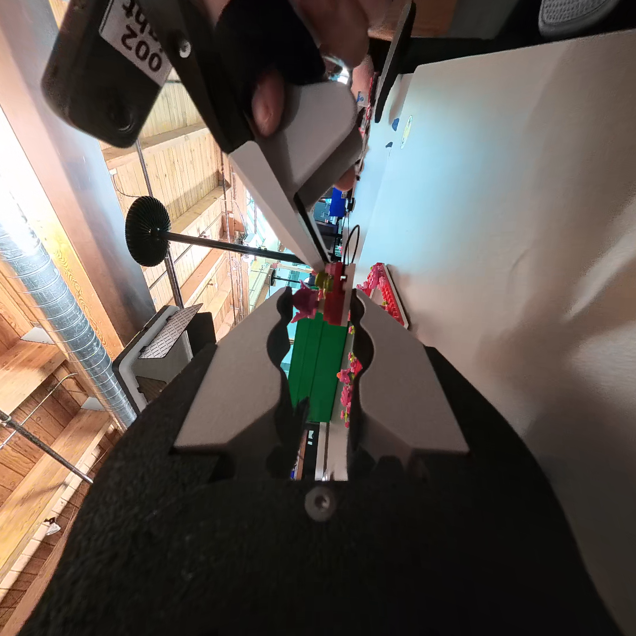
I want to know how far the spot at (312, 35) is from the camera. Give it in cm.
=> The depth is 12.0 cm.
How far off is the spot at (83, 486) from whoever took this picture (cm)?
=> I'd say 354.5 cm.
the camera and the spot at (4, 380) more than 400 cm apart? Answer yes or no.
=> No
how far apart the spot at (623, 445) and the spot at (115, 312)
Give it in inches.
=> Roughly 130.2 in in a straight line.
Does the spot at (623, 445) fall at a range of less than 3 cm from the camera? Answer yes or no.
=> No
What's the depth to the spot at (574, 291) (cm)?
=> Its depth is about 8.5 cm.
